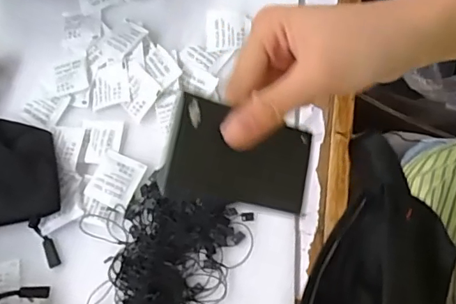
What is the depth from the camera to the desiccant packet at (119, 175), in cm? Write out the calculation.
Edge pixels: (127, 156), (102, 205)
Real span across the view ≈ 4.7 cm
Apparent span = √((127 - 102)² + (205 - 156)²) = 55 px
Focal length ≈ 490 px
Distance = focal length · real span / apparent span = 490 · 4.7 / 55 = 41.9 cm
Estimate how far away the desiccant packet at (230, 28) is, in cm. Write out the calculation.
Edge pixels: (205, 30), (249, 30)
Real span across the view ≈ 4.1 cm
Apparent span = 249 - 205 = 44 px
Distance = focal length · real span / apparent span = 490 · 4.1 / 44 = 45.7 cm
